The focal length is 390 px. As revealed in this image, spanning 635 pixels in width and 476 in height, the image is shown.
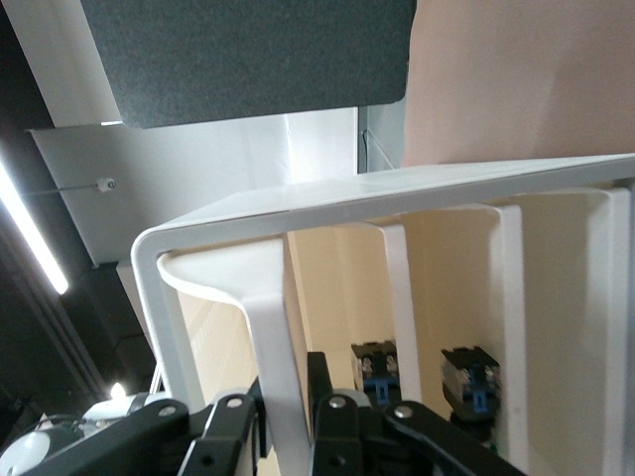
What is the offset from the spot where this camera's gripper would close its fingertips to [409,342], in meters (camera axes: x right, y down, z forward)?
(0.063, -0.003, 0.062)

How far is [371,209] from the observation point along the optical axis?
19.9 centimetres

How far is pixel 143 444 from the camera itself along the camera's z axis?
3.86 inches

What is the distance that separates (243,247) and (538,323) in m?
0.221

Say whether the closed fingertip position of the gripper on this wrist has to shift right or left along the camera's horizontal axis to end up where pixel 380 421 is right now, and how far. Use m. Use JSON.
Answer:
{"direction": "right", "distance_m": 0.029}

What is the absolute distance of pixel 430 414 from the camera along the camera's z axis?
11.2 cm

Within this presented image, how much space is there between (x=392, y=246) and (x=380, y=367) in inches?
3.67

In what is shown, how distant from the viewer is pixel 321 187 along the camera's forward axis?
31.0cm

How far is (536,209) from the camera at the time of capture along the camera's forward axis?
245 millimetres

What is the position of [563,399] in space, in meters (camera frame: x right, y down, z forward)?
(0.185, 0.120, 0.290)

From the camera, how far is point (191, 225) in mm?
193

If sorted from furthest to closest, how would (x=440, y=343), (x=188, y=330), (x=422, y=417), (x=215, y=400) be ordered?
(x=440, y=343), (x=188, y=330), (x=215, y=400), (x=422, y=417)

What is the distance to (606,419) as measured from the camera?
0.253m

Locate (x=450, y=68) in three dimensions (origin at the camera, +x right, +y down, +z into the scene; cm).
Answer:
(15.9, -21.1, 46.6)

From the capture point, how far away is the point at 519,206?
0.698 ft

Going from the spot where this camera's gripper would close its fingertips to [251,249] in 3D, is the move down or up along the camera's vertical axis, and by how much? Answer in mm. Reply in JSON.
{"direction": "up", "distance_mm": 59}

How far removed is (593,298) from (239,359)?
255 mm

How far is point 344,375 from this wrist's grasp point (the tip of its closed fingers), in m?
0.178

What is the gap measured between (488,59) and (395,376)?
32.4cm

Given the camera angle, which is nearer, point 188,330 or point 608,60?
point 188,330

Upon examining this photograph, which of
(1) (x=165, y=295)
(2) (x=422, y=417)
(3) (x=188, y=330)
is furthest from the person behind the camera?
(3) (x=188, y=330)

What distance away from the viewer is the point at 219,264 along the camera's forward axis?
0.561ft

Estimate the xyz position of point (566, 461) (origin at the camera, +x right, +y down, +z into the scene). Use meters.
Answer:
(0.191, 0.171, 0.297)

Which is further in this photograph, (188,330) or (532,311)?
(532,311)

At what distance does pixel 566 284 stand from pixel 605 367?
5.7 cm

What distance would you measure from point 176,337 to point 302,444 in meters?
0.109

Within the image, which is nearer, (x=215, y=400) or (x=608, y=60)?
(x=215, y=400)
